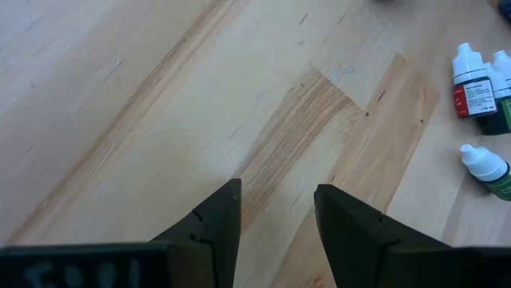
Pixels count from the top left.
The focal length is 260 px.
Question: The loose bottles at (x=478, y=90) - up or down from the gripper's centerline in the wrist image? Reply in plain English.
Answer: Move up in the image.

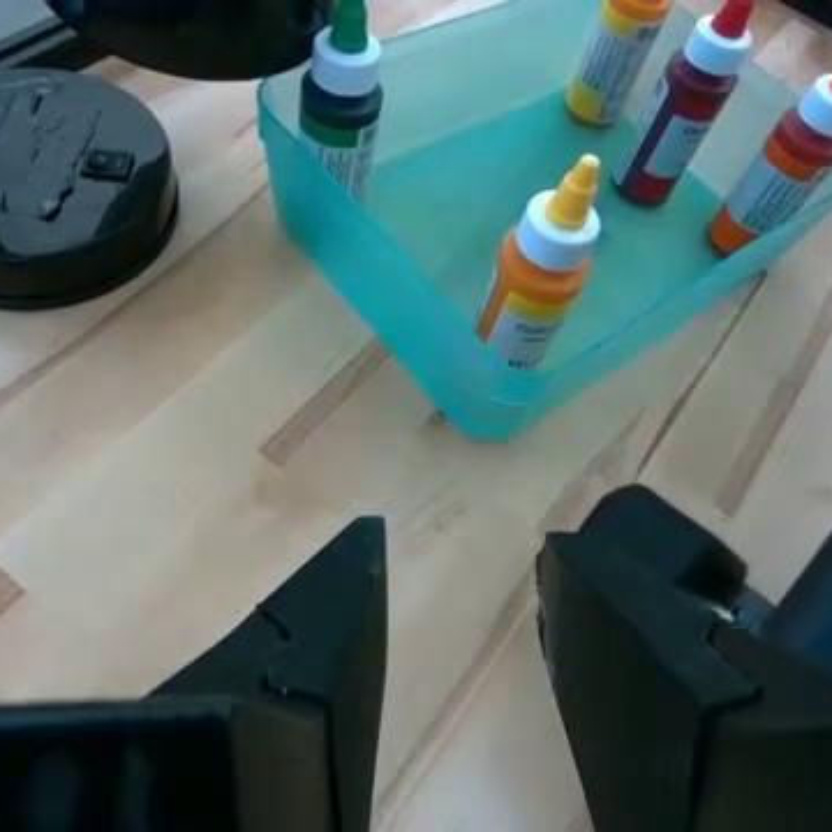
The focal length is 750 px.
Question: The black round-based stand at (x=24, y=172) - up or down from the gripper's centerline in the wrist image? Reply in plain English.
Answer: Move up in the image.

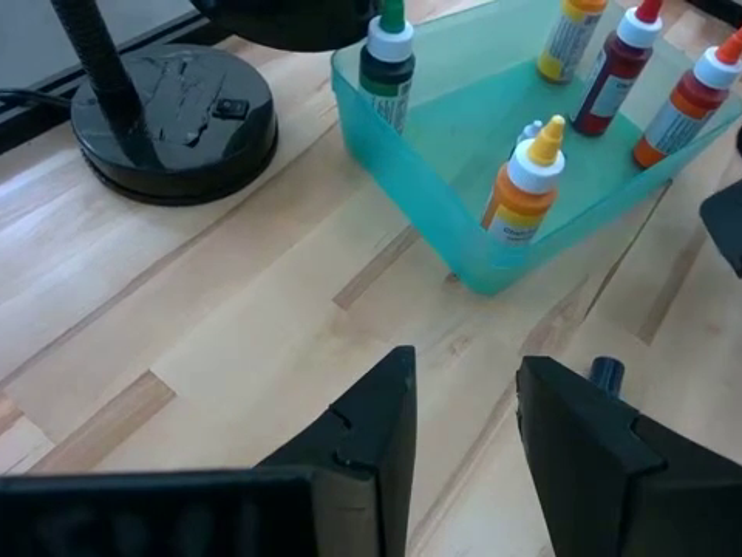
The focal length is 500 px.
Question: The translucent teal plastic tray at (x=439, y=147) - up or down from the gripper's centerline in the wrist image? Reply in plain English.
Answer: Move up in the image.

